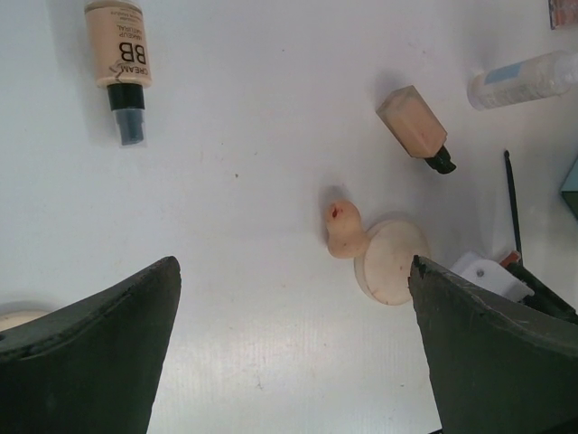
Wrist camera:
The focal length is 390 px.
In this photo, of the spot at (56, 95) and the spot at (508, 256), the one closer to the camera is the spot at (56, 95).
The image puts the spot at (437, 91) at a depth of 0.416 metres.
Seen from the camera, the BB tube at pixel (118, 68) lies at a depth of 0.257 metres.
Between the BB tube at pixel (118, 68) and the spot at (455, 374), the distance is 0.261 metres.
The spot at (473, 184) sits 0.448 metres from the camera.
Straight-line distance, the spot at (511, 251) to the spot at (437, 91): 0.228 metres.
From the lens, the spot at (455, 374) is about 0.104 metres away.
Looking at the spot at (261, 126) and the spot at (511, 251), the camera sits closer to the spot at (261, 126).
